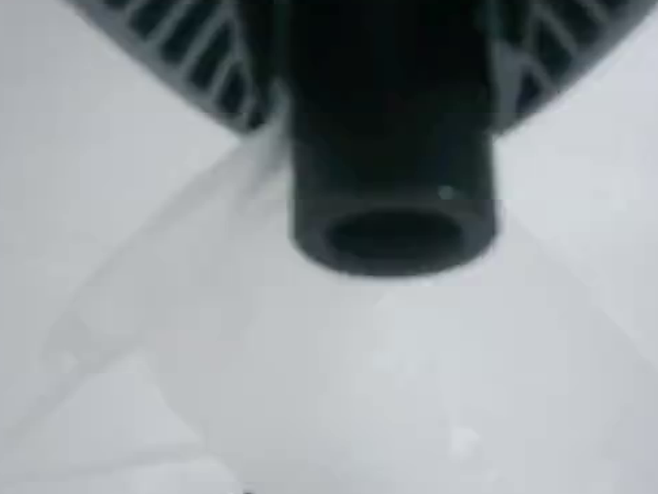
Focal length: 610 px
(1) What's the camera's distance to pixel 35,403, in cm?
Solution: That's 28.9 centimeters.
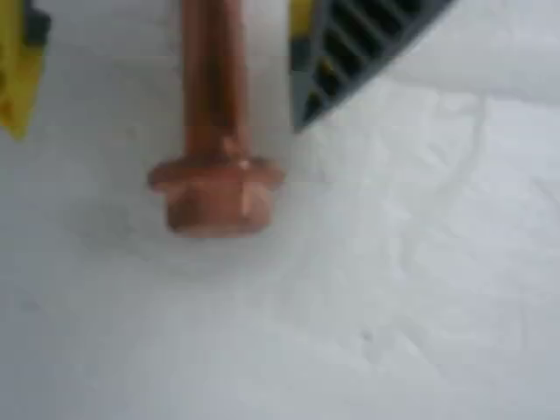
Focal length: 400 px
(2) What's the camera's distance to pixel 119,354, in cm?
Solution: That's 14.4 centimeters.
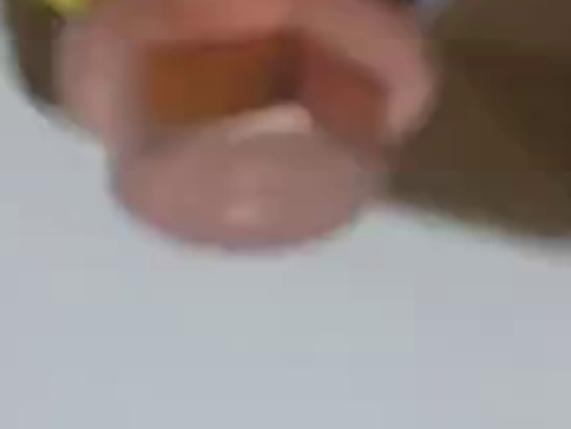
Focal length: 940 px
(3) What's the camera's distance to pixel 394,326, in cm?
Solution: That's 41.0 centimeters.
